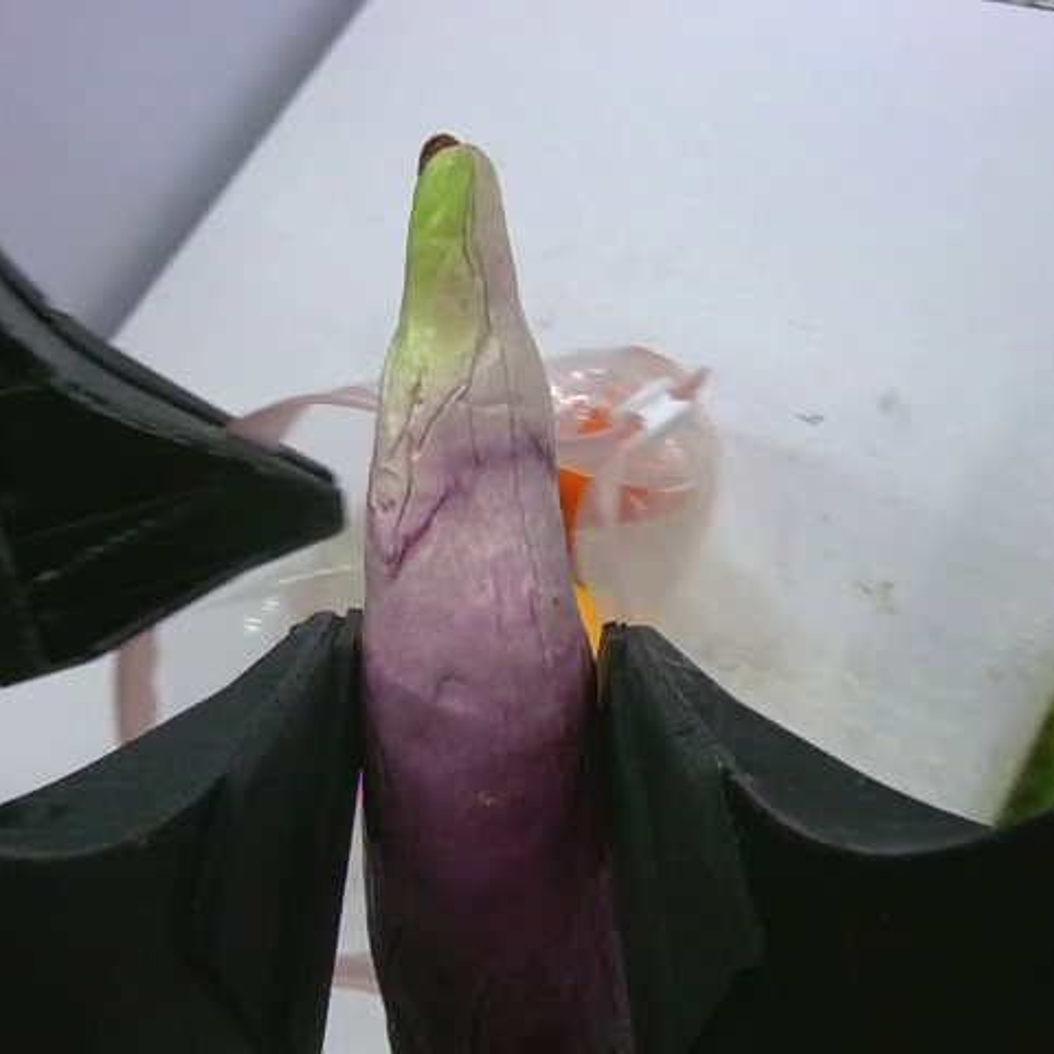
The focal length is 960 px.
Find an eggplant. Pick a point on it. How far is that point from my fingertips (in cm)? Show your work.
Where the fingertips would meet: at (480, 642), depth: about 14.9 cm
Eggplant: at (477, 659), depth: about 11.5 cm
Forward = object depth - fingertip depth = 11.5 - 14.9 = -3.4 cm
Right of the fingertips: about 0.0 cm
Down from the fingertips: about -0.2 cm
Distance = sqrt(forward^2 + right^2 + down^2) = sqrt((-3.4)^2 + 0.0^2 + (-0.2)^2) = 3.4 cm
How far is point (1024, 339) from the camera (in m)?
0.456
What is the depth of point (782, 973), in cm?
6.1
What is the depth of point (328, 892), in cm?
12.3
